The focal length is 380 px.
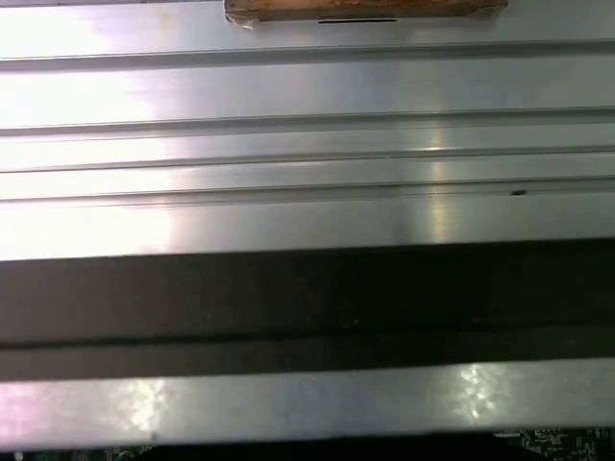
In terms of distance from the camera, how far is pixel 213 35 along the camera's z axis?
0.706 ft

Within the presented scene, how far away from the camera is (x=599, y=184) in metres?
0.22

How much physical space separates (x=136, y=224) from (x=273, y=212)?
0.08 meters

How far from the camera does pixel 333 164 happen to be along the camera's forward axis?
8.62 inches

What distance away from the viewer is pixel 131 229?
220 millimetres

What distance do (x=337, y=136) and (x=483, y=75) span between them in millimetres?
90

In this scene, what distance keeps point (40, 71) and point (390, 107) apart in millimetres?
199

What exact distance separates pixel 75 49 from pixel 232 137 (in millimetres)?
103

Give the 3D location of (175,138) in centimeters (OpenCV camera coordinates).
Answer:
(-7.4, -5.4, 21.6)

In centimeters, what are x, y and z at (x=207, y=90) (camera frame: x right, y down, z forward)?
(-5.6, -8.1, 21.4)

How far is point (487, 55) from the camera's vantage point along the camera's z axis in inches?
8.45

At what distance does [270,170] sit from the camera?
0.22m

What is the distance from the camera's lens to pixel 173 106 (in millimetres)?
214

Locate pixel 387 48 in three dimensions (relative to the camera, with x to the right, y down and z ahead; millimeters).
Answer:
(47, -106, 215)

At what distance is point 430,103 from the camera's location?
0.21 meters

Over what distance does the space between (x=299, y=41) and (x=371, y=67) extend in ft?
0.14

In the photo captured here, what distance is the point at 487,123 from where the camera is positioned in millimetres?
215

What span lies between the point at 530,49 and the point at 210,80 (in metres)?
0.18
